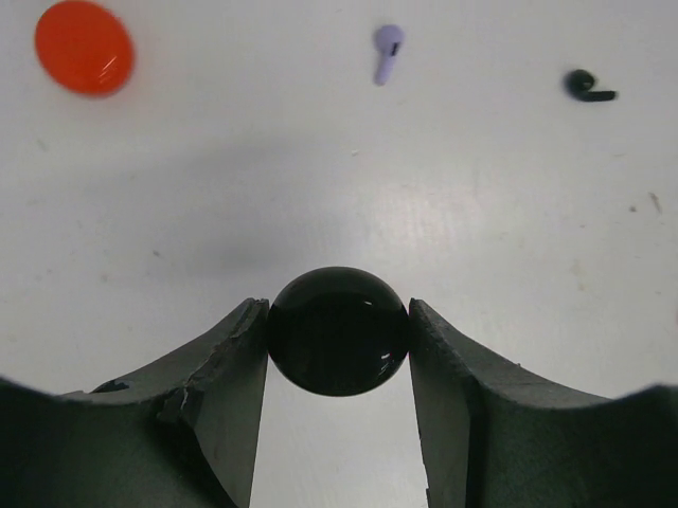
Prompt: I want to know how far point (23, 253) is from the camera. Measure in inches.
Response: 9.7 inches

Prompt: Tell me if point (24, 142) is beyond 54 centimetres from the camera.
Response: no

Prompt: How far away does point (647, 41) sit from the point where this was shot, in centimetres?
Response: 25.7 centimetres

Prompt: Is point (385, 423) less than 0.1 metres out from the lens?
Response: no

